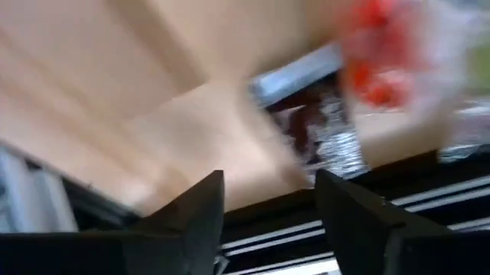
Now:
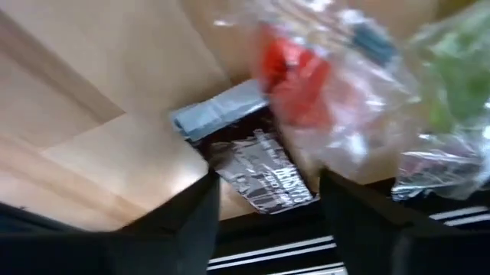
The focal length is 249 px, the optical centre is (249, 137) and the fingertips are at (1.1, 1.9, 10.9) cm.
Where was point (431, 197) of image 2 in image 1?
[483, 157]
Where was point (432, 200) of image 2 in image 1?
[483, 161]
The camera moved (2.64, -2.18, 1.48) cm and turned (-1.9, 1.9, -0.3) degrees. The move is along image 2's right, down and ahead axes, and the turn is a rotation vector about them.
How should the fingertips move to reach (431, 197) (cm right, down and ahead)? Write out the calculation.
In image 1: (483, 157)
Lens distortion: small
Without the rotation = (483, 157) rotated by (1.9, -1.9, 0.3) degrees = (467, 149)
Disparity in y = 149 − 197 = -48 px
Pixels from centre = 149 − 137 = 12 px
Depth = (focal length × move down − pixels from centre × move ahead) ÷ disparity = (249 × (-2.18) − 12 × 1.48) ÷ (-48) = (-542.82 − 17.76) ÷ (-48) = -560.58 ÷ (-48) = 11.7 cm
Right of the camera = (x − centre x) × depth ÷ focal length = (431 − 249) × 11.7 ÷ 249 = 8.6 cm
Down from the camera = (y − centre y) × depth ÷ focal length = (197 − 137) × 11.7 ÷ 249 = 2.8 cm
Offset = (right, down, depth) − fingertips = (8.6, 2.8, 11.7) − (1.1, 1.9, 10.9) = (7.5, 0.9, 0.8) cm
If I closed now, would that point be between the fingertips? no
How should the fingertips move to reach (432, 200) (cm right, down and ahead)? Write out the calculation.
In image 1: (483, 161)
Lens distortion: small
Without the rotation = (483, 161) rotated by (1.9, -1.9, 0.3) degrees = (467, 153)
Disparity in y = 153 − 200 = -47 px
Pixels from centre = 153 − 137 = 16 px
Depth = (focal length × move down − pixels from centre × move ahead) ÷ disparity = (249 × (-2.18) − 16 × 1.48) ÷ (-47) = (-542.82 − 23.68) ÷ (-47) = -566.5 ÷ (-47) = 12.1 cm
Right of the camera = (x − centre x) × depth ÷ focal length = (432 − 249) × 12.1 ÷ 249 = 8.9 cm
Down from the camera = (y − centre y) × depth ÷ focal length = (200 − 137) × 12.1 ÷ 249 = 3.1 cm
Offset = (right, down, depth) − fingertips = (8.9, 3.1, 12.1) − (1.1, 1.9, 10.9) = (7.8, 1.2, 1.2) cm
If I closed now, would that point be between the fingertips? no
